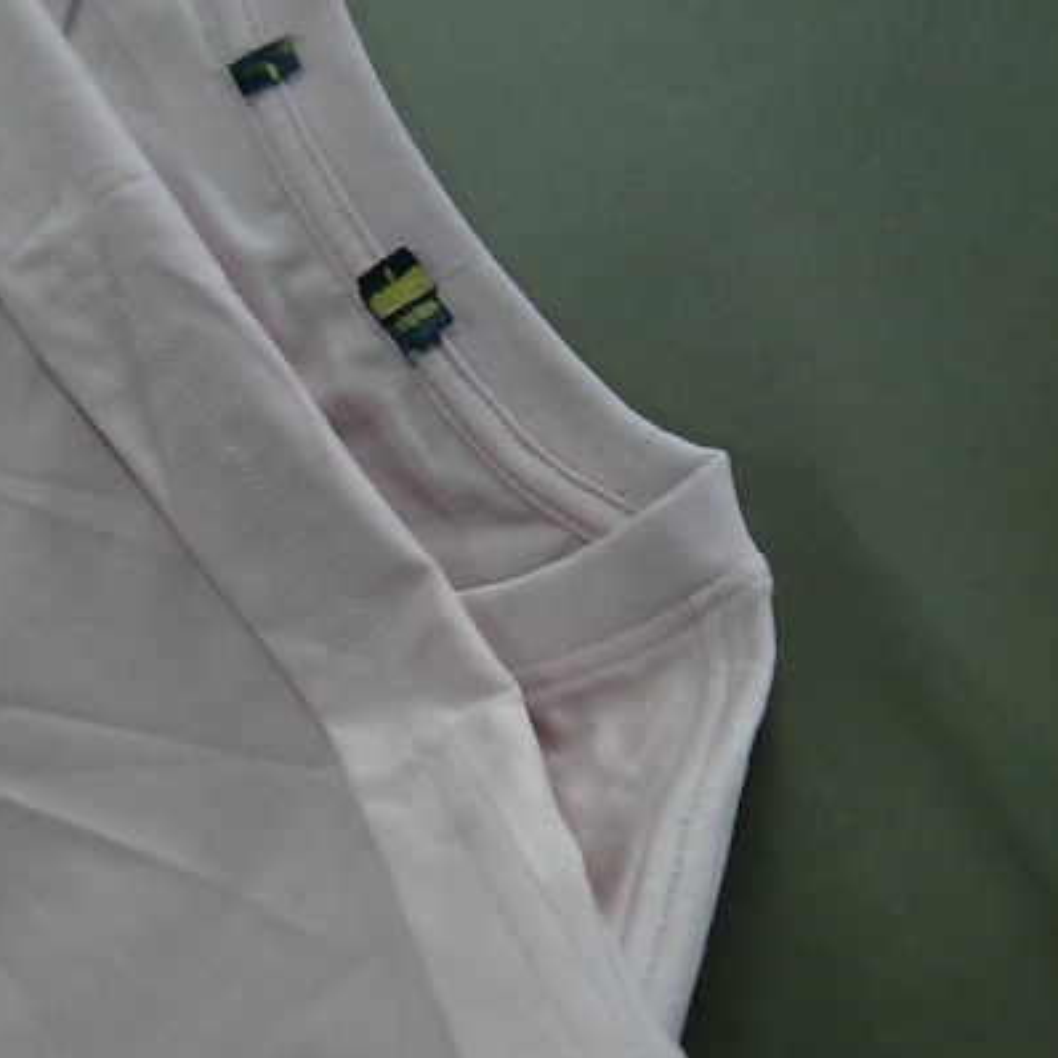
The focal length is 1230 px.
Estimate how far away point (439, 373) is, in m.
0.228
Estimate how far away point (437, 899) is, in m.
0.192
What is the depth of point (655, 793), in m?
0.217
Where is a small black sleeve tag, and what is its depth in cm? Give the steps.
Location: (261, 67)
Endpoints: (235, 82), (297, 51)
Span in pixels = sqrt((297 - 235)**2 + (82 - 51)**2) = 69 px
Real span ~ 1.3 cm
Depth = focal length * real span / span in pixels = 1230 * 1.3 / 69 = 23.2 cm
